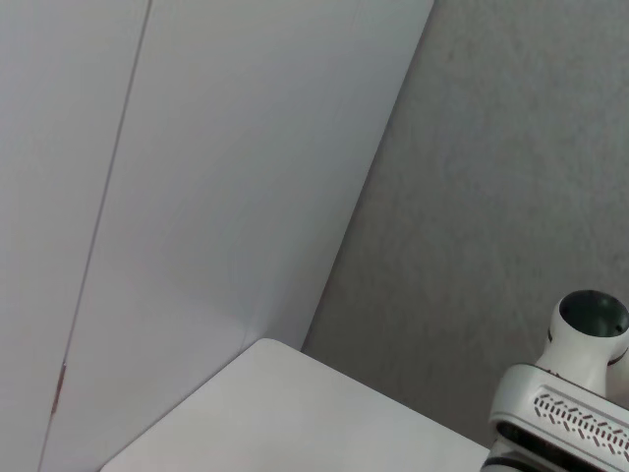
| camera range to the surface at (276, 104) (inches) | 23.8 |
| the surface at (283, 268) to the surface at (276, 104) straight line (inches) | 12.3 |
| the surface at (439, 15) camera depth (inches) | 40.8 |
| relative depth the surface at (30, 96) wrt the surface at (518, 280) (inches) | -30.9 |
